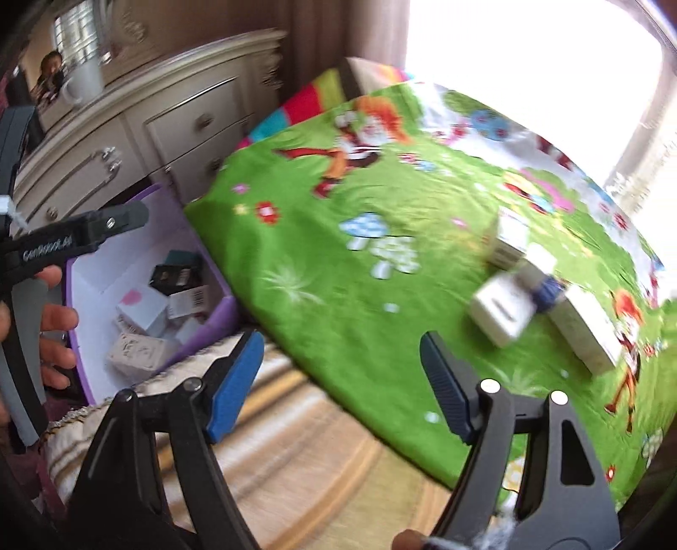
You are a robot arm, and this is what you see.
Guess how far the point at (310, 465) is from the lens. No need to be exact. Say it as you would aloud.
thirteen centimetres
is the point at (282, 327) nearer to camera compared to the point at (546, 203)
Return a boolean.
true
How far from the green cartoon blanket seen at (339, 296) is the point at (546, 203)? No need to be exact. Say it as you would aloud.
forty-two centimetres
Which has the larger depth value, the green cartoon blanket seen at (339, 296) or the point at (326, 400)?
the green cartoon blanket seen at (339, 296)
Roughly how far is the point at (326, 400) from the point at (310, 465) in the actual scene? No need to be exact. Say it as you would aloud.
seven centimetres
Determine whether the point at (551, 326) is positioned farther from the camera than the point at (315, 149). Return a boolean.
false
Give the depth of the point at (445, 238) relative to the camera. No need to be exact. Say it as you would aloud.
thirty centimetres
